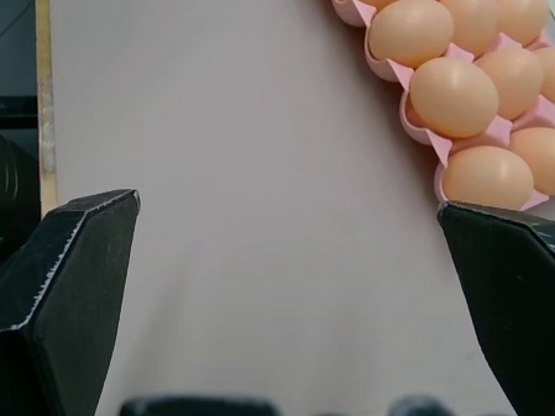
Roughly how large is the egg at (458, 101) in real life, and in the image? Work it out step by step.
Actual size ≈ 4.7 cm
Edges: (422, 65), (485, 128)
Apparent size = sqrt((485 - 422)^2 + (128 - 65)^2) = 89 px
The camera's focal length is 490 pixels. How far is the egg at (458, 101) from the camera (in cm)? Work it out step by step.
Distance from the camera = focal length * actual size / apparent size = 490 * 4.7 / 89 = 25.9 cm
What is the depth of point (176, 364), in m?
0.200
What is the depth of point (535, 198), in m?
0.262
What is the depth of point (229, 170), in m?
0.248
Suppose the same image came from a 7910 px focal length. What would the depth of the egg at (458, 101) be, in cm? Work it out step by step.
Distance from the camera = focal length * actual size / apparent size = 7910 * 4.7 / 89 = 417.7 cm
